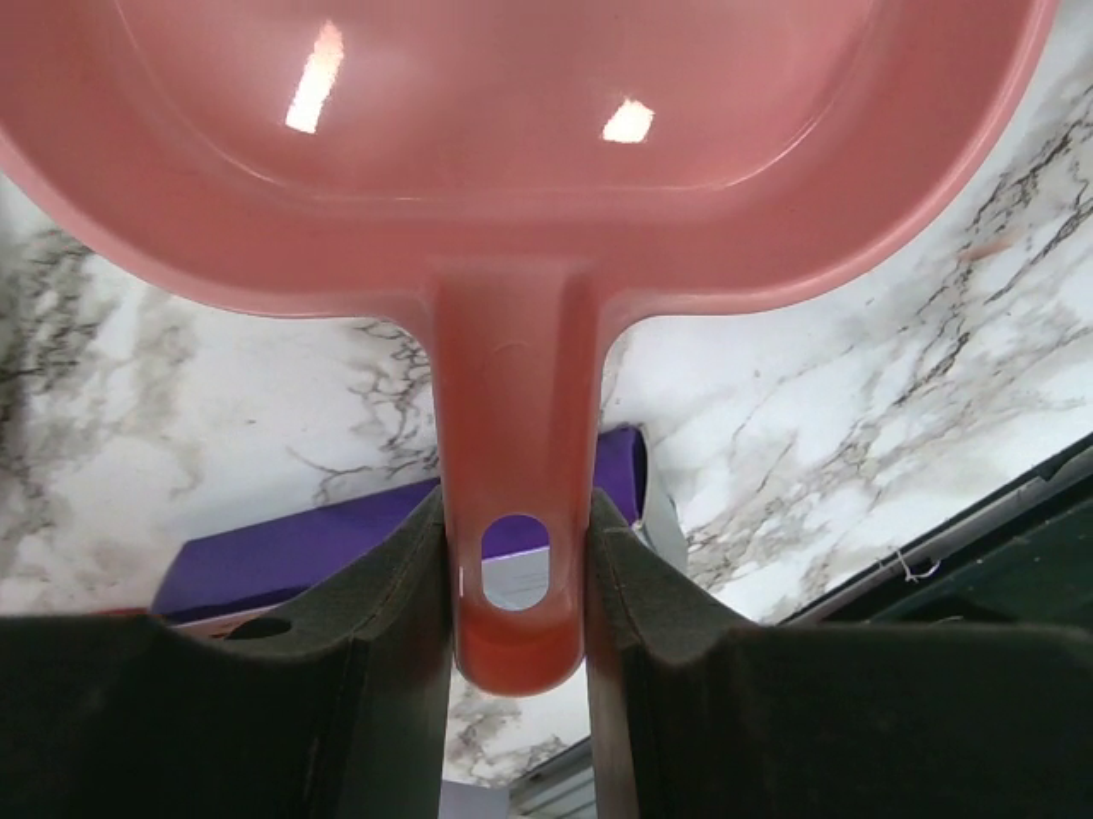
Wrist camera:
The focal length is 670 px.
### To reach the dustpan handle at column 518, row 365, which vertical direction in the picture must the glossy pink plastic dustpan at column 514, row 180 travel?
down

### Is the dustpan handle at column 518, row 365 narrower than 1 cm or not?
nope

